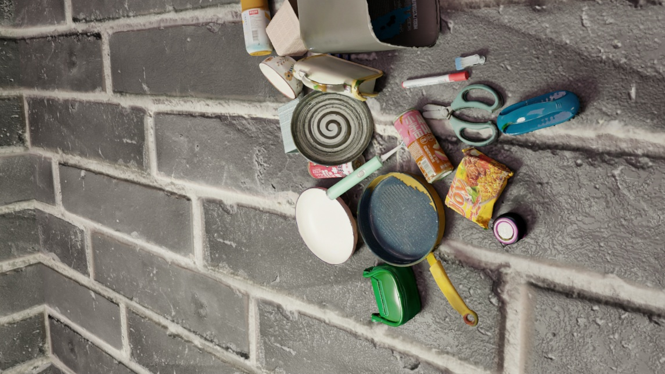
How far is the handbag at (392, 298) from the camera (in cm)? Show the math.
Edge pixels: (391, 265), (391, 326)
Real span ≈ 13.2 cm
Apparent span = 326 - 265 = 61 px
Focal length ≈ 530 px
Distance from the camera = focal length × real span / apparent span = 530 × 13.2 / 61 = 114.7 cm
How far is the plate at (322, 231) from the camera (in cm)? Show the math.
Edge pixels: (325, 189), (325, 262)
Real span ≈ 17.0 cm
Apparent span = 262 - 189 = 73 px
Distance from the camera = focal length × real span / apparent span = 530 × 17.0 / 73 = 123.4 cm
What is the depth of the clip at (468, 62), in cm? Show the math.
Edge pixels: (455, 64), (485, 59)
Real span ≈ 5.7 cm
Apparent span = √((485 - 455)² + (64 - 59)²) = 30 px
Distance from the camera = focal length × real span / apparent span = 530 × 5.7 / 30 = 100.7 cm
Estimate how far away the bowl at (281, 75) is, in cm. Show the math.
Edge pixels: (266, 57), (301, 92)
Real span ≈ 11.4 cm
Apparent span = √((301 - 266)² + (92 - 57)²) = 49 px
Distance from the camera = focal length × real span / apparent span = 530 × 11.4 / 49 = 123.3 cm
